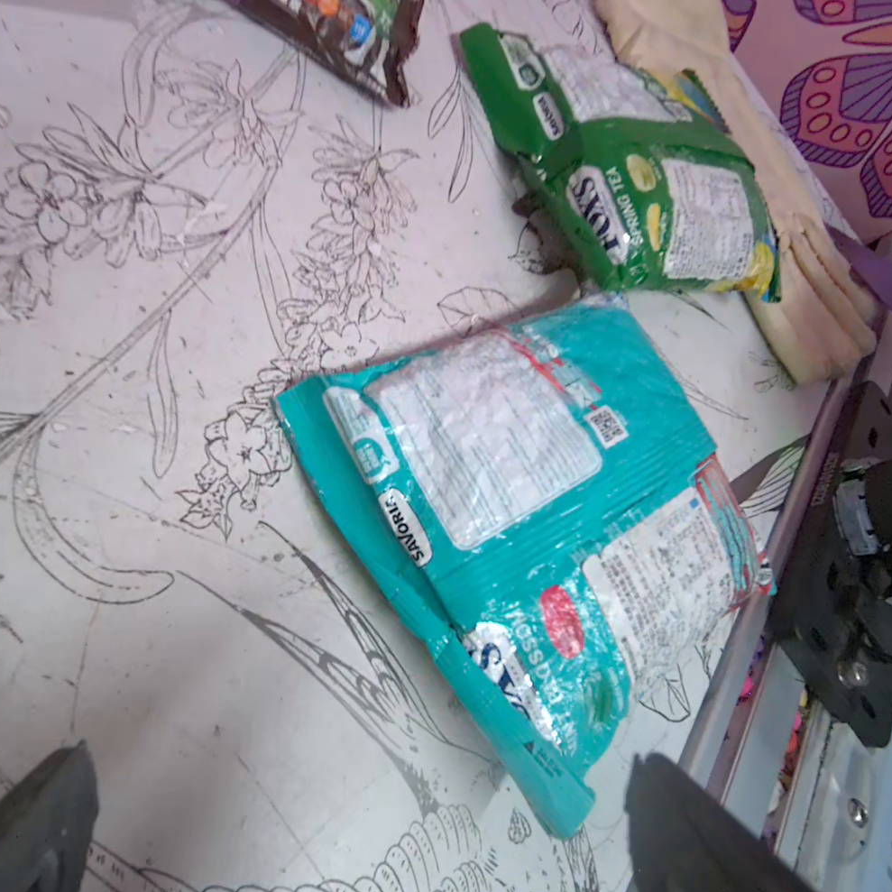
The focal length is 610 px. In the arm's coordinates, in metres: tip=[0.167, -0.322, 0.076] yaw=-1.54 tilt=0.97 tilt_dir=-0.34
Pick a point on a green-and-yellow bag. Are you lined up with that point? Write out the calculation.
Green-and-yellow bag: at (632, 175)
Where the gripper would land, going straight down: (237, 763)
Error right in the image ~ 0.136 m
Error up in the image ~ 0.203 m
Image right, in the arm's axes = (cos(yaw), sin(yaw)) = (cos(-1.54), sin(-1.54)) = (0.031, -1.000)
Image up, in the arm's axes = (-sin(yaw), cos(yaw)) = (1.000, 0.031)
Move = error right * image right + error up * image up = 0.136 * (0.031, -1.000) + 0.203 * (1.000, 0.031) = (0.207, -0.130) m
Target = tip + move = (0.167, -0.322) + (0.207, -0.130) = (0.374, -0.452) m
Length of the move = sqrt(0.207**2 + (-0.130)**2) = 0.244 m
Lined up (within 0.02 m)? 0.244 >= 0.02, so no
